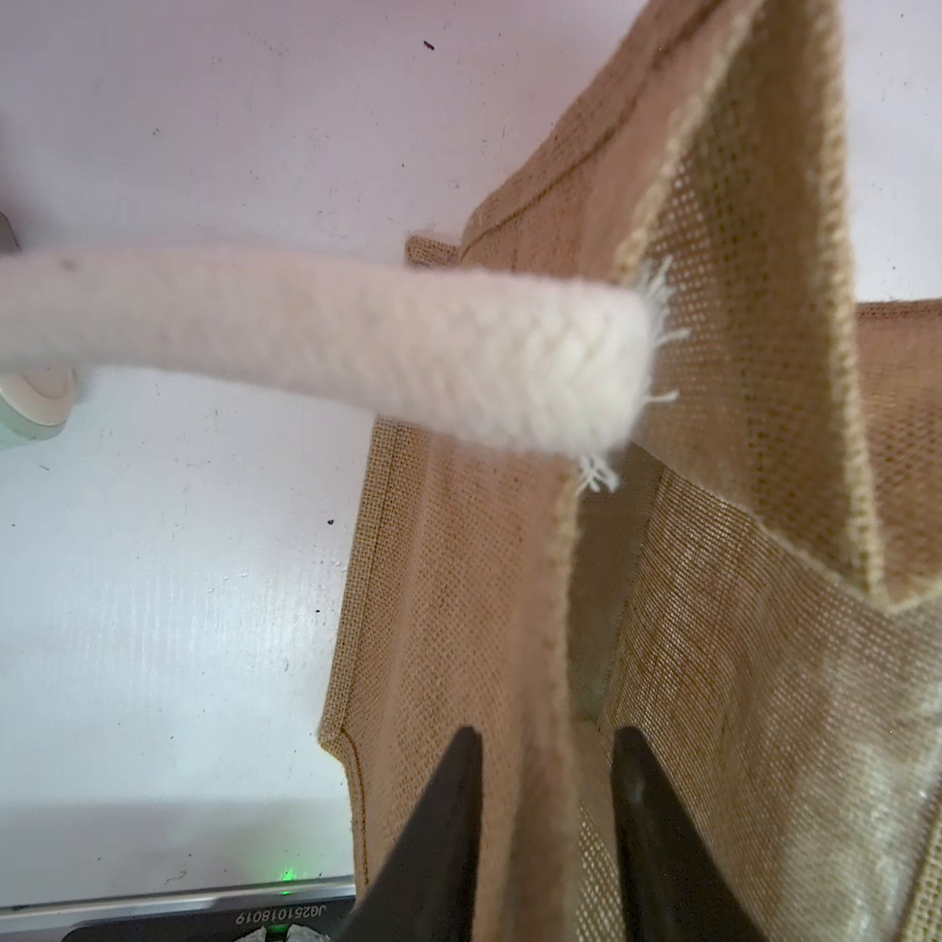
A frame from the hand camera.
[request] From where this photo was taken, how far away is the pale green pencil sharpener at [5, 410]? (Unit: cm) Round it. Just the number.
[reply] 18
[request] How far left/right must the TCP travel to sit in line with the pale green pencil sharpener at [5, 410]? (Unit: cm) Round it. Just the number. Positive means left.
[reply] 19
[request] In the end effector frame, what up/down move lines me up with the pale green pencil sharpener at [5, 410]? (Unit: cm) Round it. Just the number. Count down as positive.
[reply] -2
